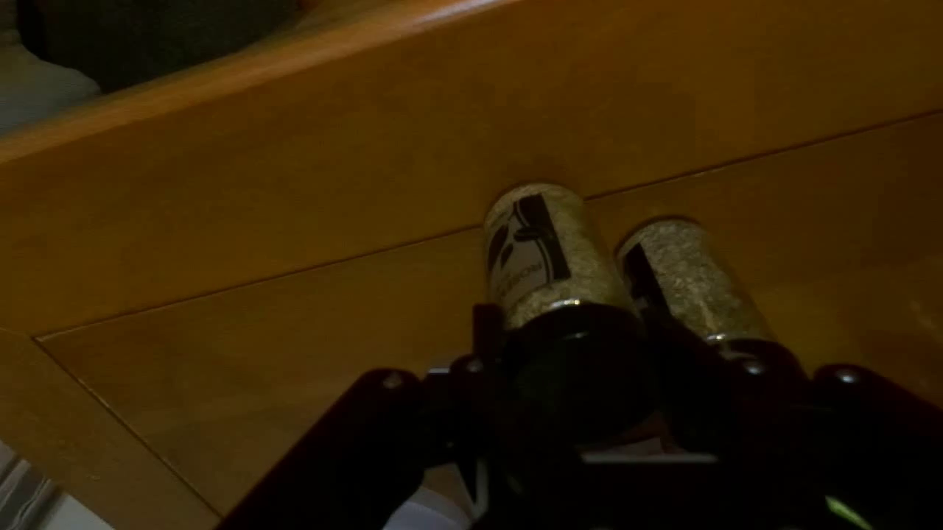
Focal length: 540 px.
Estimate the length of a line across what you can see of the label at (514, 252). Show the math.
Real size ≈ 2.8 cm
Opposite edges: (486, 263), (557, 237)
Size in the image = sqrt((557 - 486)^2 + (263 - 237)^2) = 76 px
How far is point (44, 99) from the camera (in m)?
0.850
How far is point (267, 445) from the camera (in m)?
0.316
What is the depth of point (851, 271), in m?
0.245
